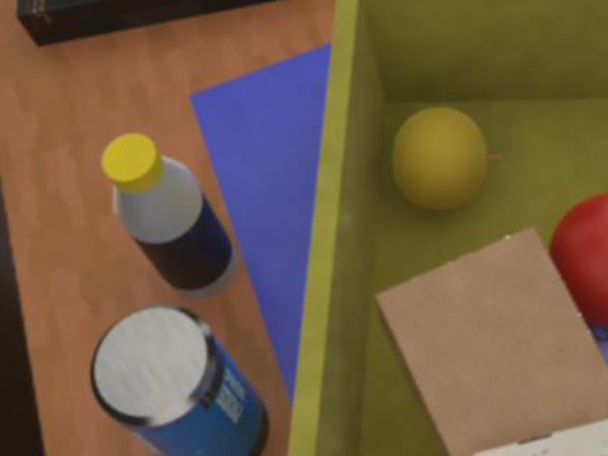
Query: Report the point-to-point distance between the spot at pixel (43,269) and the spot at pixel (483,88). [meters]
Result: About 0.316 m, straight-line.
Query: In this image, is the can at (180,393) over 0.23 m away from the camera? Yes or no?
Result: yes
Query: I need to know which of the box at (496,353) and the bottle at (168,217) is farther from the camera.
Result: the bottle
